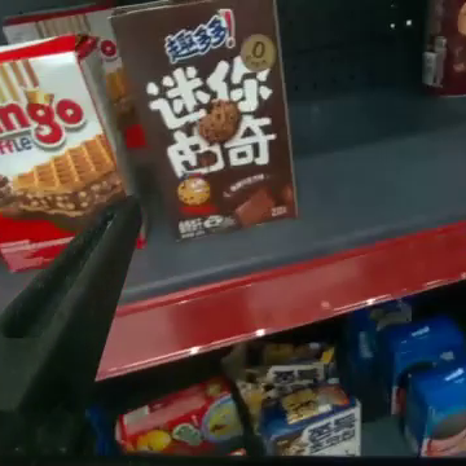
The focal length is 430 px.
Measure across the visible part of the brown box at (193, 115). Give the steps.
Real size: about 8.8 cm
Edges: (144, 125), (285, 99)
Size in pixels = sqrt((285 - 144)^2 + (125 - 99)^2) = 143 px
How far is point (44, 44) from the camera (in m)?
0.237
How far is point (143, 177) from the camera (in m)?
0.366
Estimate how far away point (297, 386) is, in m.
0.521
